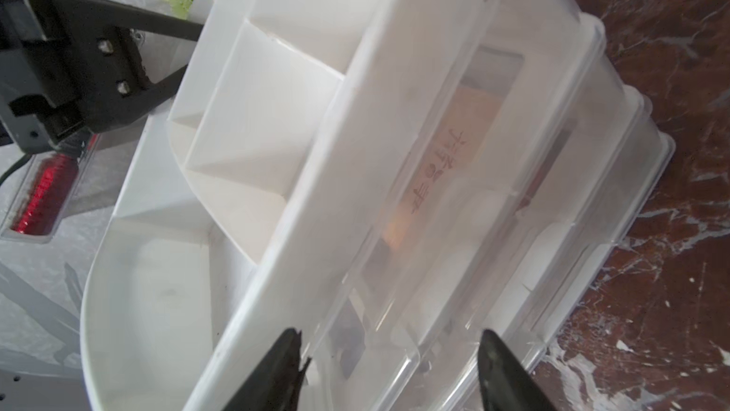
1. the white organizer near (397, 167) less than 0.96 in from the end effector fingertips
no
